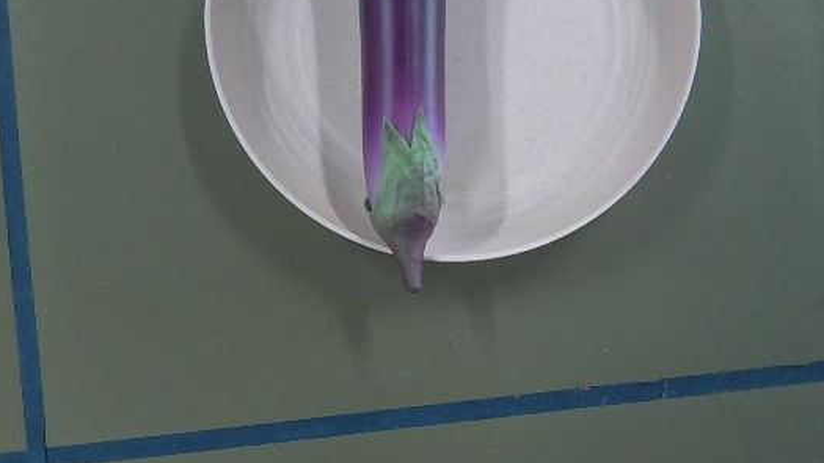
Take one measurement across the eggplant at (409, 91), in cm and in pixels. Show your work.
Physical span ≈ 3.8 cm
Opposite edges: (361, 91), (444, 91)
Apparent span = 444 − 361 = 83 px
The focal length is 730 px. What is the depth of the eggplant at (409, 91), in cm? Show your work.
Distance = focal length × physical span ÷ apparent span = 730 × 3.8 ÷ 83 = 33.4 cm
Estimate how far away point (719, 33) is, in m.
0.364
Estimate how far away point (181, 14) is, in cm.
36.5
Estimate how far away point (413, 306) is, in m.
0.360
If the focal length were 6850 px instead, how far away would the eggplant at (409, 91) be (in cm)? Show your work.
Distance = focal length × physical span ÷ apparent span = 6850 × 3.8 ÷ 83 = 313.6 cm
